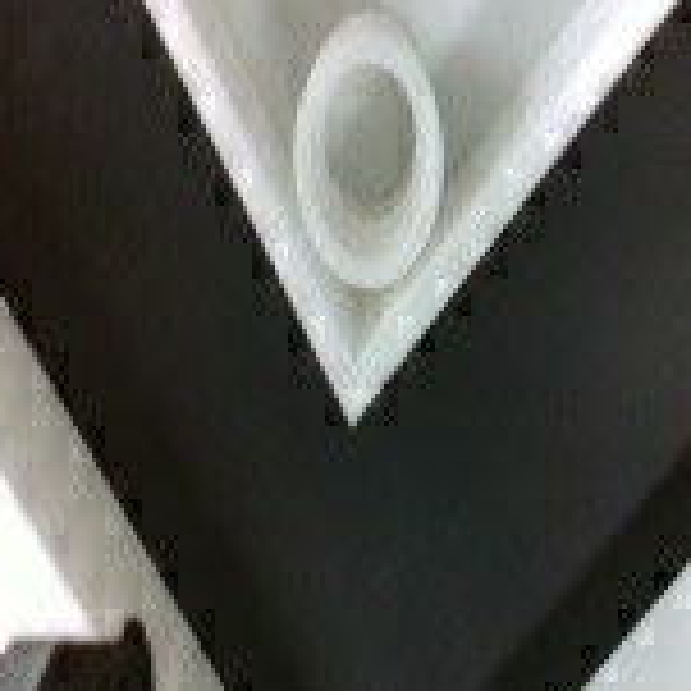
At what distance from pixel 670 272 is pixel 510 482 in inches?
2.08

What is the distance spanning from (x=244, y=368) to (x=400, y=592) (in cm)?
5.6

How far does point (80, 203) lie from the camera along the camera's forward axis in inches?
7.35

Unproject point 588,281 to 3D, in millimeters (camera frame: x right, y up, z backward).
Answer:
(64, 9, -186)

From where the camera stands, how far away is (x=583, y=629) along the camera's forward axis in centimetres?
20.4

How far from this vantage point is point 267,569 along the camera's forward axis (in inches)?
8.02

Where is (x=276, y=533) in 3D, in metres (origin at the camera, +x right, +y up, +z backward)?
(-0.019, -0.029, -0.202)

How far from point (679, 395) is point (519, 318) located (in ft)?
0.152

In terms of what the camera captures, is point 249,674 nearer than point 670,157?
No

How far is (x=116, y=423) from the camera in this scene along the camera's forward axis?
0.197 meters

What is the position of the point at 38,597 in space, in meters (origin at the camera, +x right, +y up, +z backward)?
(-0.071, -0.033, -0.176)

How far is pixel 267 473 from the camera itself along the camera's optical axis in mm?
198

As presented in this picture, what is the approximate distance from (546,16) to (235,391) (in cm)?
9.7

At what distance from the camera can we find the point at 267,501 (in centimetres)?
20.0

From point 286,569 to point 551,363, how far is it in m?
0.080

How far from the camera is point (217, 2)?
17.3cm

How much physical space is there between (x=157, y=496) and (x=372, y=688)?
2.65 inches

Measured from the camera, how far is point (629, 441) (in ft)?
0.634

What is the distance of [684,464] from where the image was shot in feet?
0.637
